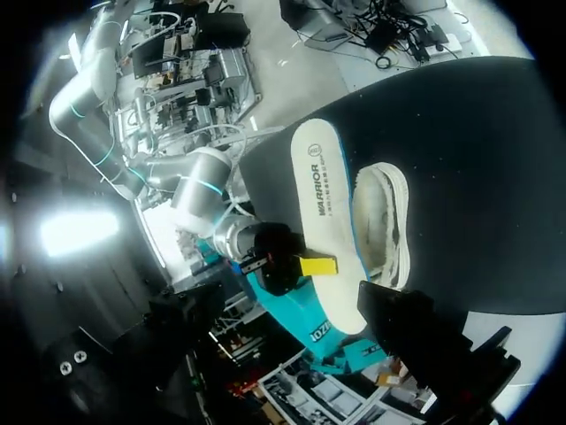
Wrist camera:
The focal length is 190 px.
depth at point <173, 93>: 131.0 centimetres.
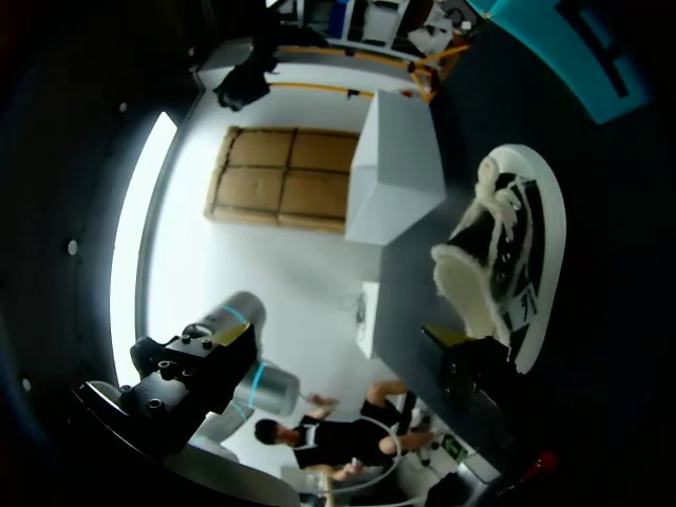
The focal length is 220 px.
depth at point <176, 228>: 150.2 centimetres.
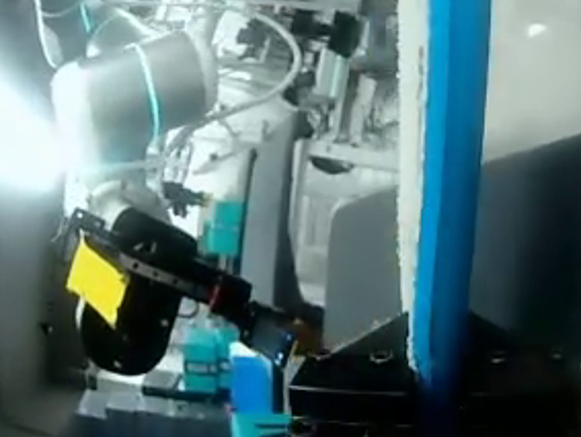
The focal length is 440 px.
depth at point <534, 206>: 26.1 centimetres.
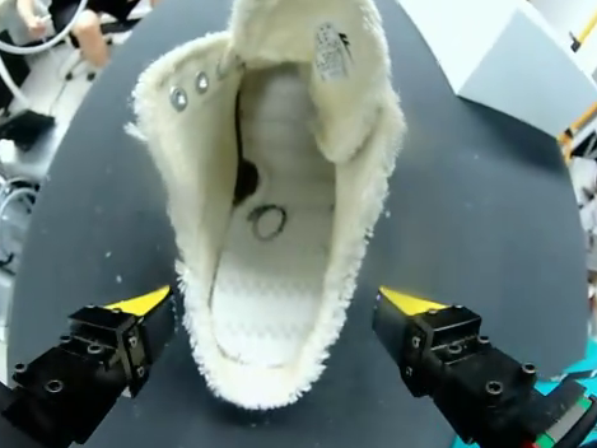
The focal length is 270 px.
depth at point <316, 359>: 10.6 centimetres.
